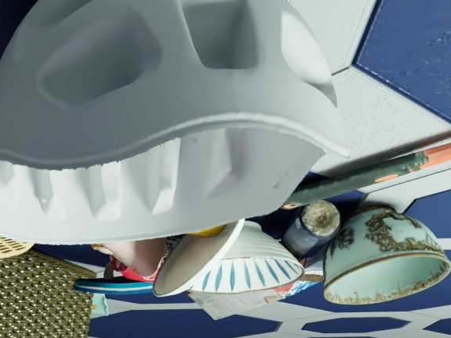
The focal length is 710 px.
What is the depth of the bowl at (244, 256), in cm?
95.7
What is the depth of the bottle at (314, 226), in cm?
94.1
